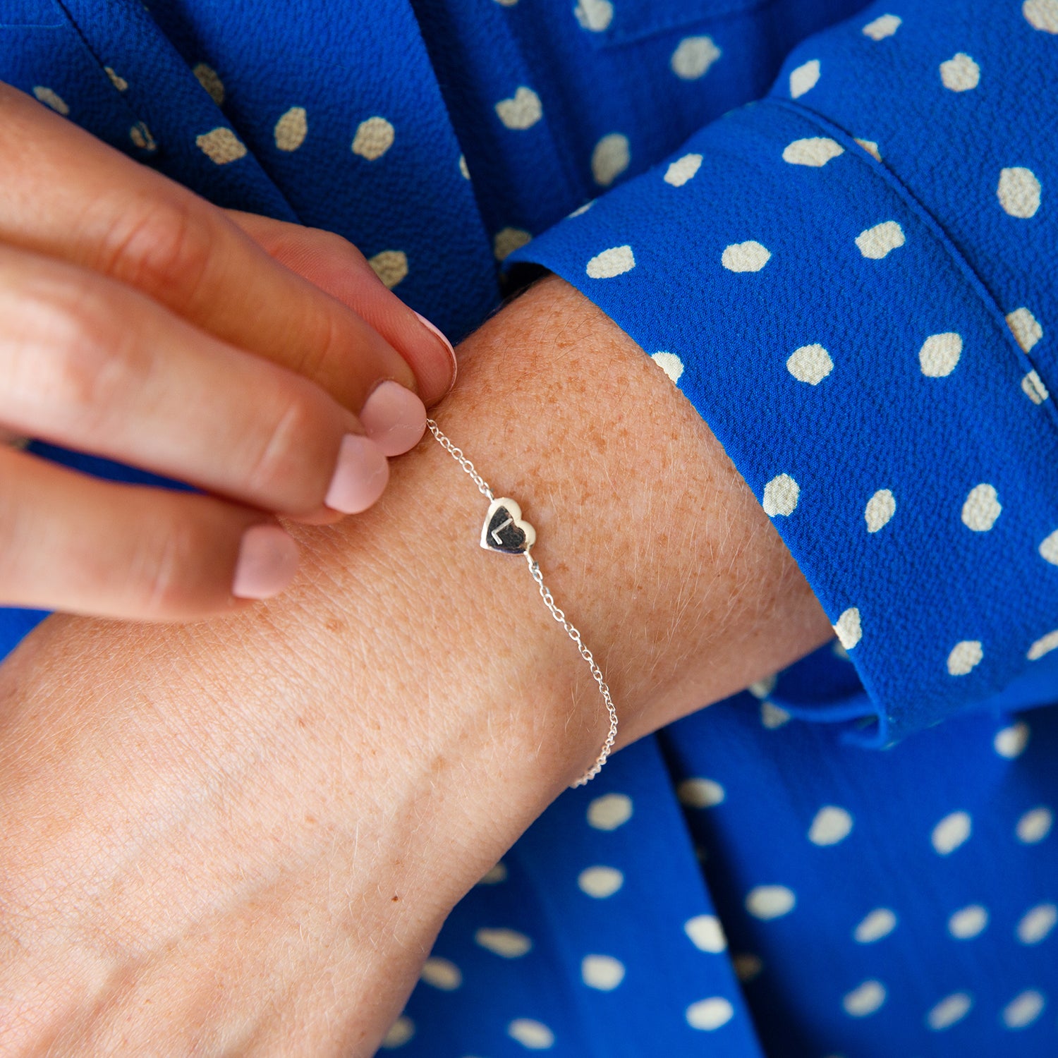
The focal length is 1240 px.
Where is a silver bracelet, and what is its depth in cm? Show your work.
Position in the image: (522, 543)
Edges: (429, 419), (611, 749)
Size in pixels = √((611 − 429)² + (749 − 419)²) = 377 px
True size ≈ 4.8 cm
Depth = focal length × true size ÷ size in pixels = 1240 × 4.8 ÷ 377 = 15.8 cm
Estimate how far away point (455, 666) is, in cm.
15.8
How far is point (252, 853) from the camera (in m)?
0.158
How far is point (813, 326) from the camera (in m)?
0.158
